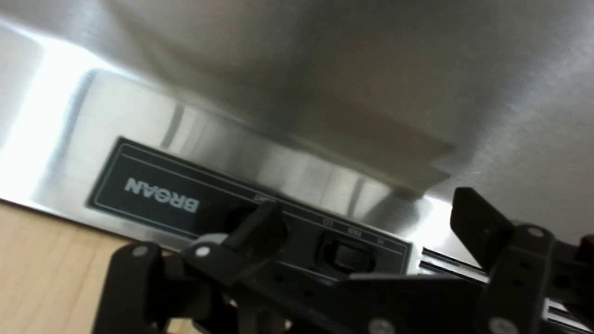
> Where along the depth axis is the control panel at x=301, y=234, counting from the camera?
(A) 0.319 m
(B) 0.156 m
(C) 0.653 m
(B)
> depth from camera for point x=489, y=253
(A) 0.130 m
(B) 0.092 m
(A)
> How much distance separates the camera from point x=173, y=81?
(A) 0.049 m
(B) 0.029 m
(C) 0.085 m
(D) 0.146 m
(D)
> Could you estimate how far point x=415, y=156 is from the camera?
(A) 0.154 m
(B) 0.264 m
(A)
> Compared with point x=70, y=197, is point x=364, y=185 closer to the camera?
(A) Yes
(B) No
(B)
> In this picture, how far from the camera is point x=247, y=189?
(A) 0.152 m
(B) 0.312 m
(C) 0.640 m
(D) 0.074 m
(A)
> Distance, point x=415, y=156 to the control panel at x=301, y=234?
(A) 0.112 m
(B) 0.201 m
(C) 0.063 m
(C)
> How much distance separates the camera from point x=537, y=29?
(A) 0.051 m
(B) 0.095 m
(B)
